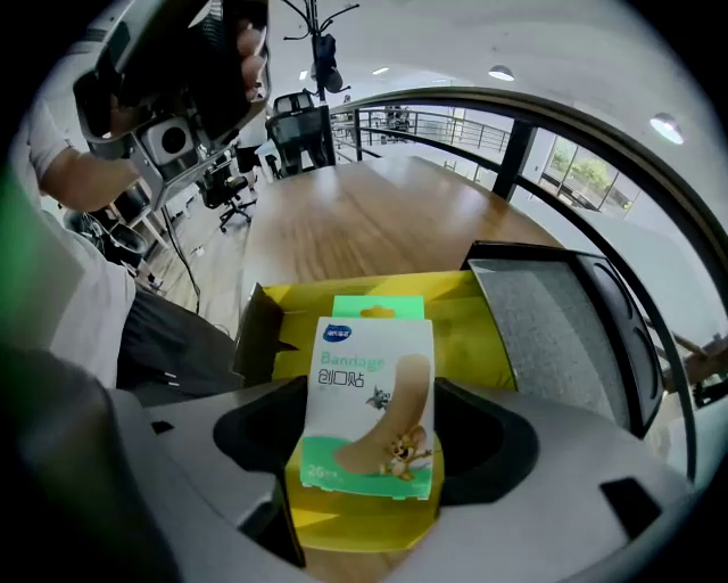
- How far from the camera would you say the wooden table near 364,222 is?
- 0.286 meters
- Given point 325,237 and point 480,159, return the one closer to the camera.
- Point 325,237
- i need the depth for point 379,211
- 0.305 meters
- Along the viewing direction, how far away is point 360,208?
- 0.311 meters
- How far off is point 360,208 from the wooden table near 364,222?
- 0.048 meters
